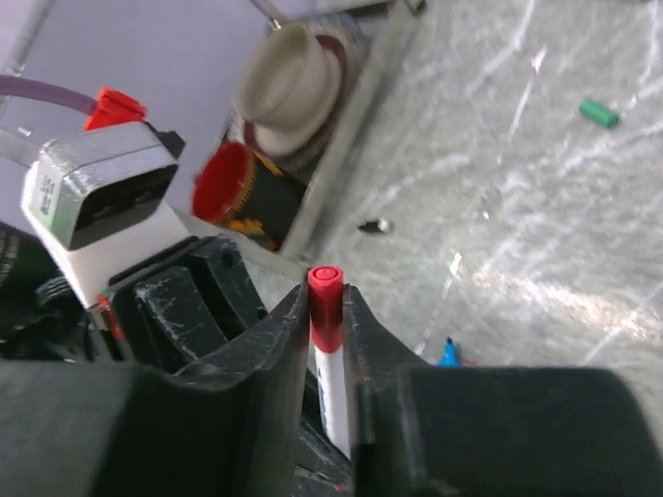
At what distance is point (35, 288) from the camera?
0.198 meters

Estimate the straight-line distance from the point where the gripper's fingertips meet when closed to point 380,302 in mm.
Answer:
276

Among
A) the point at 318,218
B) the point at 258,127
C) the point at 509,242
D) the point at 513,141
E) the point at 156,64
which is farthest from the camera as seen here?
the point at 156,64

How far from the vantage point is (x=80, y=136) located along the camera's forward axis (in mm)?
139

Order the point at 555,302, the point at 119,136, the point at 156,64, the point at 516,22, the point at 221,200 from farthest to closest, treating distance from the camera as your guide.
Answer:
the point at 156,64
the point at 221,200
the point at 516,22
the point at 555,302
the point at 119,136

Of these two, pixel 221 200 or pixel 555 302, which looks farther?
pixel 221 200

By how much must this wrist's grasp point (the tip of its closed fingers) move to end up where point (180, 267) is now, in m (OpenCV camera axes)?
(-0.062, -0.010, 0.022)

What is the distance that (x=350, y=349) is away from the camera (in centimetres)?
8.9

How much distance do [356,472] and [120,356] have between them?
141 millimetres

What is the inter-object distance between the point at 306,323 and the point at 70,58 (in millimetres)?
694

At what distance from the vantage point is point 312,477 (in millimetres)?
184

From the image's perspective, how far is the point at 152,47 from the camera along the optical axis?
0.659 meters

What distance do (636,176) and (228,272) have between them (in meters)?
0.294

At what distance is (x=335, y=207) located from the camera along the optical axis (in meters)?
0.522

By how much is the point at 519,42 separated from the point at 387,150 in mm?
174

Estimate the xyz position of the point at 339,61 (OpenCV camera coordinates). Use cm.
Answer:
(0.0, -24.7, 54.2)

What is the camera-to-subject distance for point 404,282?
406 mm

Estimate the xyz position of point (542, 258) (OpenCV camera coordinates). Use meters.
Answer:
(0.160, 0.009, 0.320)

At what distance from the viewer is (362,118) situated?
1.704 feet

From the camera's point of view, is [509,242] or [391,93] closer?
[509,242]

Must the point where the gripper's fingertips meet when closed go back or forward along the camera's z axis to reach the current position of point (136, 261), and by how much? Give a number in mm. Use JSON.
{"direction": "forward", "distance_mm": 29}

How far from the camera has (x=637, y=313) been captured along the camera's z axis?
0.265 m

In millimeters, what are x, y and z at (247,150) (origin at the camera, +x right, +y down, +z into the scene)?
(-101, -106, 447)

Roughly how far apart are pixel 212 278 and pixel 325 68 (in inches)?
16.58

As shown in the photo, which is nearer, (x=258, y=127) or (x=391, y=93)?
(x=391, y=93)

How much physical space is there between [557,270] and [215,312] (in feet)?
0.834

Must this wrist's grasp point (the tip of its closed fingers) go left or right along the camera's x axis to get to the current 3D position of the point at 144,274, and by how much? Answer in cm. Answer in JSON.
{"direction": "left", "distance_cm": 7.6}
